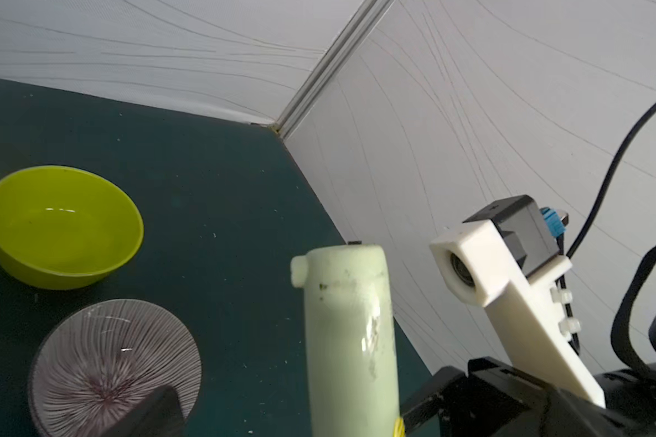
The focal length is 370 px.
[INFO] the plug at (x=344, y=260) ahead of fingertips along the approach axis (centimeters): 5
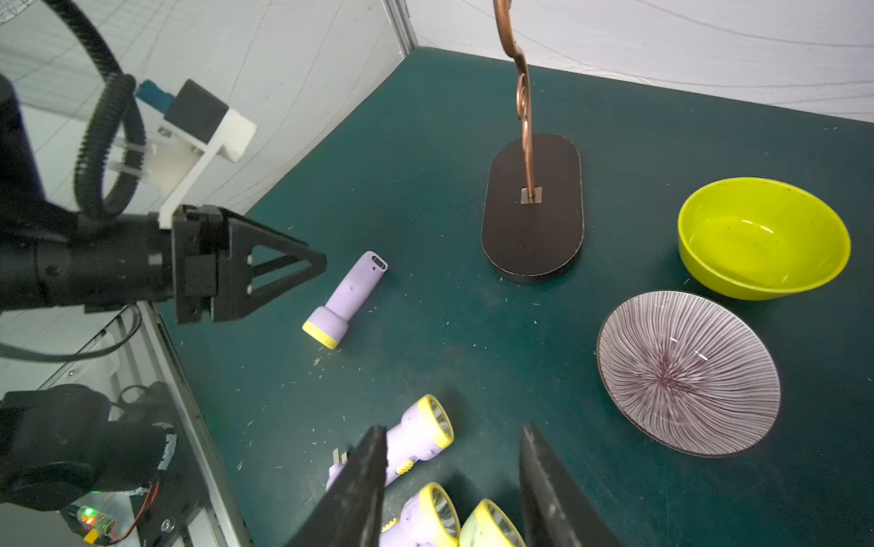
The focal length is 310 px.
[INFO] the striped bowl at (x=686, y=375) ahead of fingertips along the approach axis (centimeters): 14
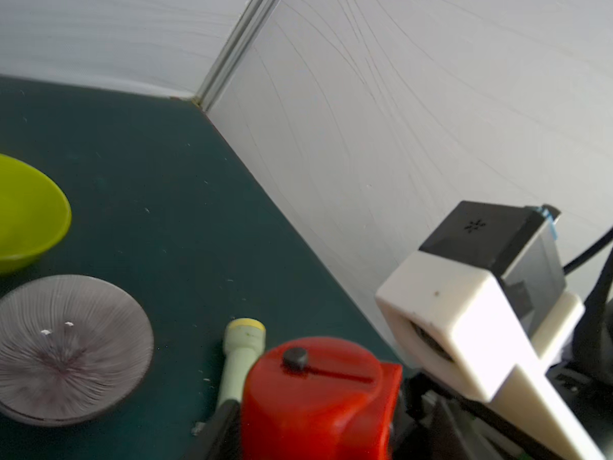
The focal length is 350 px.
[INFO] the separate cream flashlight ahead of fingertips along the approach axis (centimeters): 22
